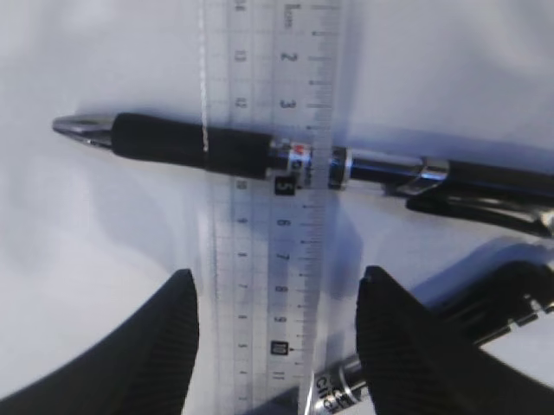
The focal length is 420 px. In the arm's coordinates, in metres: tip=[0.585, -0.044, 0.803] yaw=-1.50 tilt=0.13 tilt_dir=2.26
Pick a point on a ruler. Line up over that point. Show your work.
Ruler: at (268, 49)
Where the gripper would land: (274, 279)
Offset right in the picture ≈ -0.003 m
Offset up in the picture ≈ 0.061 m
Picture right, in the arm's axes = (cos(yaw), sin(yaw)) = (cos(-1.50), sin(-1.50)) = (0.071, -0.997)
Picture up, in the arm's axes = (-sin(yaw), cos(yaw)) = (0.997, 0.071)
Move = offset right × picture right + offset up × picture up = -0.003 × (0.071, -0.997) + 0.061 × (0.997, 0.071) = (0.061, 0.007) m
Goal = tip + move = (0.585, -0.044) + (0.061, 0.007) = (0.646, -0.037) m
Length of the move = √(0.061² + 0.007²) = 0.061 m
Lined up before moving (within 0.02 m)? 0.061 ≥ 0.02, so no
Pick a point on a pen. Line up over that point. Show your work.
Pen: at (500, 196)
Where the gripper would land: (274, 279)
Offset right in the picture ≈ 0.054 m
Offset up in the picture ≈ 0.029 m
Picture right, in the arm's axes = (cos(yaw), sin(yaw)) = (cos(-1.50), sin(-1.50)) = (0.071, -0.997)
Picture up, in the arm's axes = (-sin(yaw), cos(yaw)) = (0.997, 0.071)
Move = offset right × picture right + offset up × picture up = 0.054 × (0.071, -0.997) + 0.029 × (0.997, 0.071) = (0.033, -0.052) m
Goal = tip + move = (0.585, -0.044) + (0.033, -0.052) = (0.618, -0.096) m
Length of the move = √(0.033² + (-0.052)²) = 0.062 m
Lined up before moving (within 0.02 m)? 0.062 ≥ 0.02, so no
